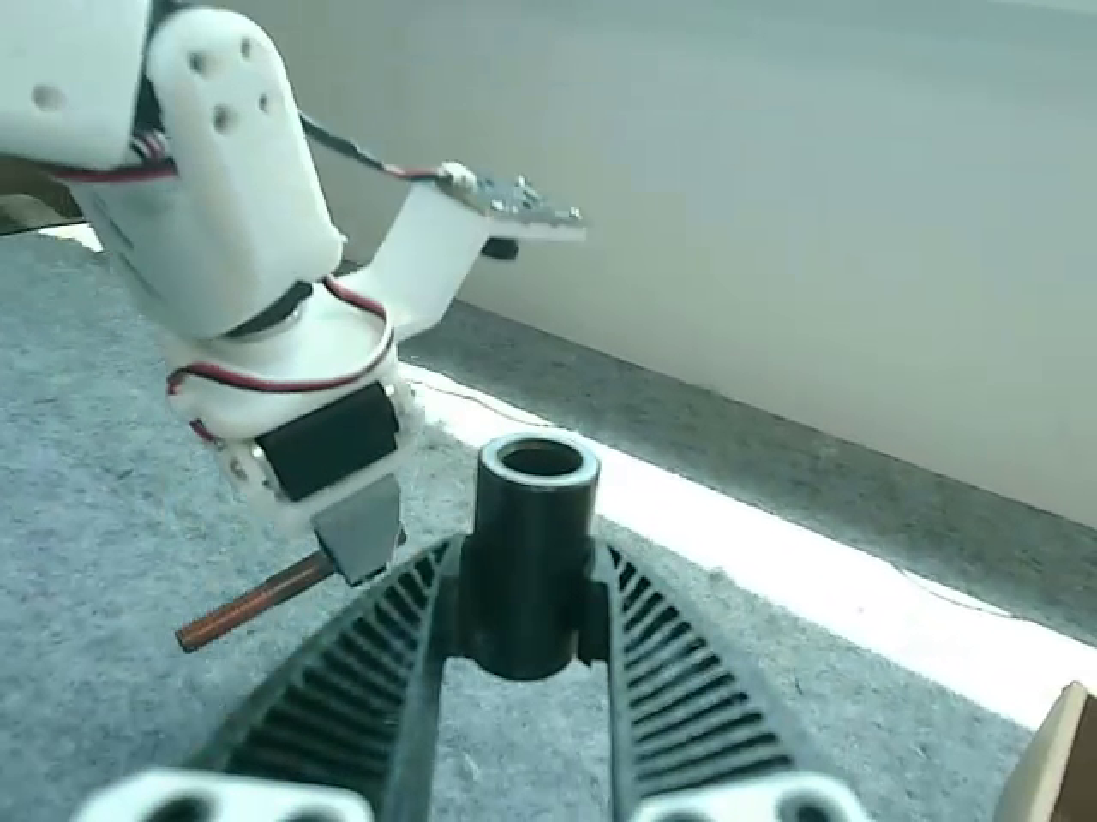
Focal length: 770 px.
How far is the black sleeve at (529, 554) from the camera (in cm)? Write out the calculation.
True size: about 1.9 cm
Edge pixels: (465, 549), (590, 560)
Apparent size = sqrt((590 - 465)^2 + (560 - 549)^2) = 125 px
Depth = focal length * true size / apparent size = 770 * 1.9 / 125 = 11.7 cm
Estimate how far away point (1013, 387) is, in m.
0.42
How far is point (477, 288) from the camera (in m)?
0.59
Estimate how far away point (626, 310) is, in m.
0.53
